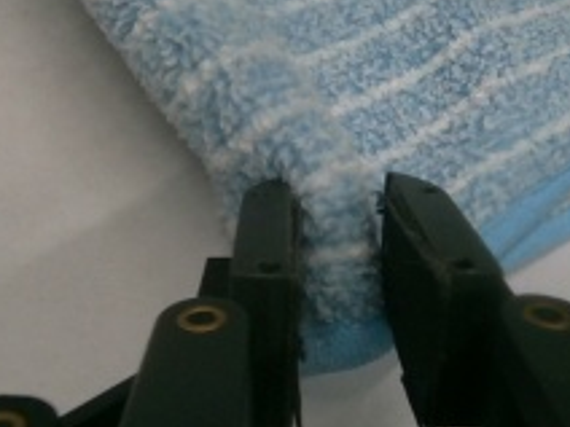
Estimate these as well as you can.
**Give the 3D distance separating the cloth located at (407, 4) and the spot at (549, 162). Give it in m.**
about 0.05 m

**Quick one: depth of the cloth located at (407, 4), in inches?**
about 5 in

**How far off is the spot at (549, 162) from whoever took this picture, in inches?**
about 5 in

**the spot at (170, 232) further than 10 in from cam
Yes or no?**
no

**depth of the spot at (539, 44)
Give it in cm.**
about 14 cm

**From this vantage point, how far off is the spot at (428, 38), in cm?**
about 13 cm

